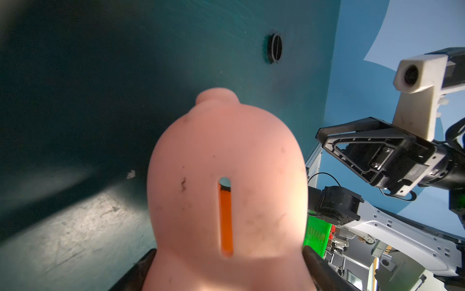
From the fingertips, the distance to the peach piggy bank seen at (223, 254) comes to 0.8 inches.
